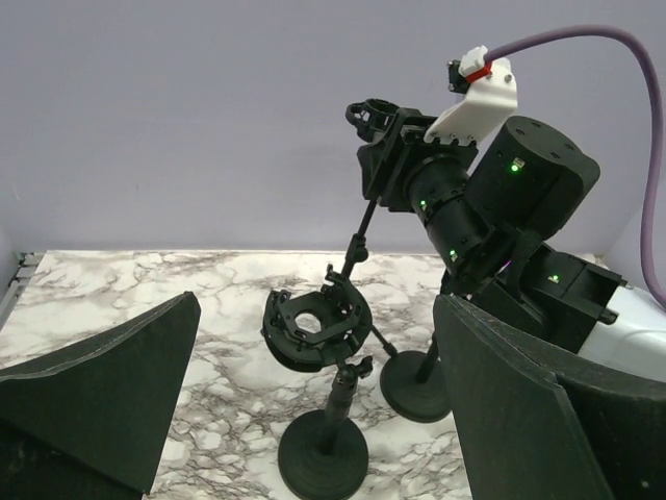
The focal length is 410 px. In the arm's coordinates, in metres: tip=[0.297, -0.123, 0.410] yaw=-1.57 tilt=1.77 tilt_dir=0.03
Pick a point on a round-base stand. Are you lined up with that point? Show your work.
Round-base stand: at (315, 476)
Where the gripper would land if it went straight down: below the picture
Error right in the picture ≈ 0.045 m
Error up in the picture ≈ 0.098 m
Picture right, in the arm's axes = (cos(yaw), sin(yaw)) = (cos(-1.57), sin(-1.57)) = (0.001, -1.000)
Picture up, in the arm's axes = (-sin(yaw), cos(yaw)) = (1.000, 0.001)
Move = error right × picture right + error up × picture up = 0.045 × (0.001, -1.000) + 0.098 × (1.000, 0.001) = (0.098, -0.045) m
New position = tip + move = (0.297, -0.123) + (0.098, -0.045) = (0.395, -0.168) m
Length of the move = √(0.098² + (-0.045)²) = 0.108 m
Lined up (within 0.02 m)? 0.108 ≥ 0.02, so no
